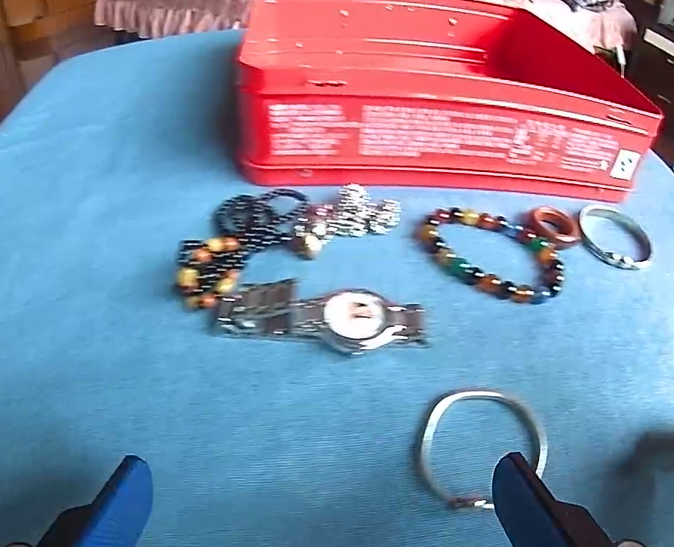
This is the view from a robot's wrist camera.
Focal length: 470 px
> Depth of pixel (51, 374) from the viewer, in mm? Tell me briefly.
155 millimeters.
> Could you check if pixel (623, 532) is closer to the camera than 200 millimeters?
yes
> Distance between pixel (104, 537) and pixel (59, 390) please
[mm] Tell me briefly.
I get 98 millimeters.
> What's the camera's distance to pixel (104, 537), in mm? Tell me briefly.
I'd say 73 millimeters.
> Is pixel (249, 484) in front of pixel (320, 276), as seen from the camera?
yes
